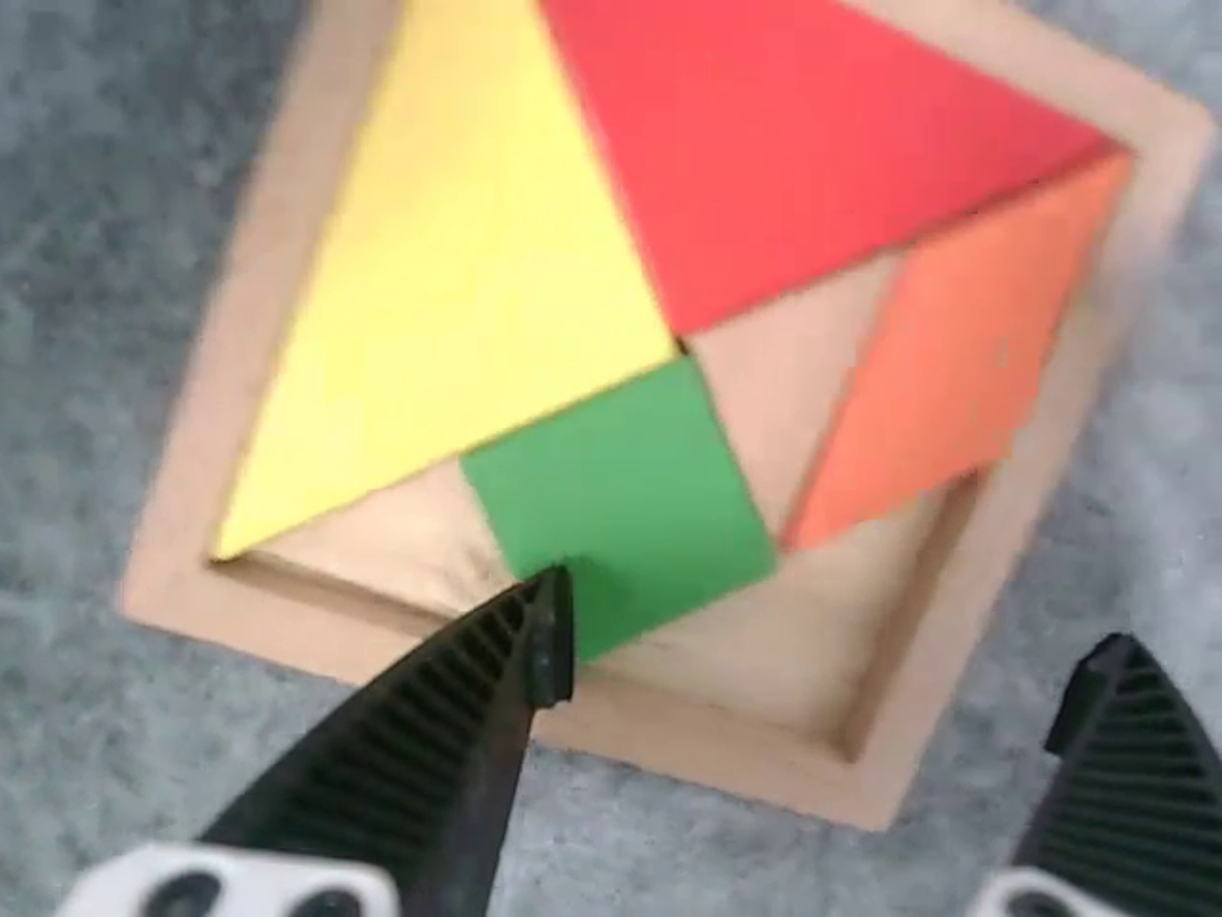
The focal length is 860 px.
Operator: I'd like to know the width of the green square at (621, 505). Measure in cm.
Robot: roughly 3.9 cm
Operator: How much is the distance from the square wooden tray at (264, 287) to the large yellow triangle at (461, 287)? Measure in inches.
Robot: roughly 1.1 in
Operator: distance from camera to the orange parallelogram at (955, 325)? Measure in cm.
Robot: roughly 13.6 cm
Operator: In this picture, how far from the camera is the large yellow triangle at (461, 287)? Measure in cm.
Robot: roughly 12.8 cm
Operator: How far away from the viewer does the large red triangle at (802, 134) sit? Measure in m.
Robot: roughly 0.131 m
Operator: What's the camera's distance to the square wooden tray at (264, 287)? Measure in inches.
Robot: roughly 4.9 in
